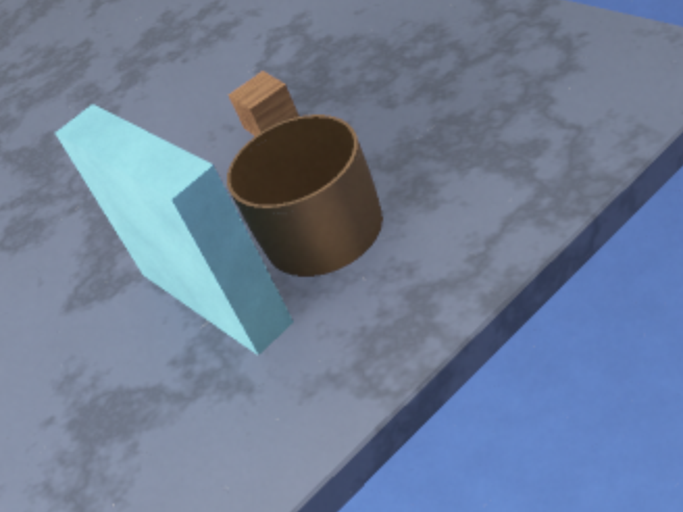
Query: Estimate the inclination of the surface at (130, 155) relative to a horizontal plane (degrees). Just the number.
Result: 0
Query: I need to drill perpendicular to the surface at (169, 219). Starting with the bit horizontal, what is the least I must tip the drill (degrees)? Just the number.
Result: 0
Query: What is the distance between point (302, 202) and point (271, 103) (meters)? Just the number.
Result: 0.187
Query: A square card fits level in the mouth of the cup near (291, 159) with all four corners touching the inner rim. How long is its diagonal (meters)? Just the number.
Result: 0.088
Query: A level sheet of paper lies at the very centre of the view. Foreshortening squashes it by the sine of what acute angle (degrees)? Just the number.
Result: 41
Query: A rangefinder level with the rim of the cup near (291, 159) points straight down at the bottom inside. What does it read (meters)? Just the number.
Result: 0.065
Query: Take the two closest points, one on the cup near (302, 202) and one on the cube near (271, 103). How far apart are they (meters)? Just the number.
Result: 0.085
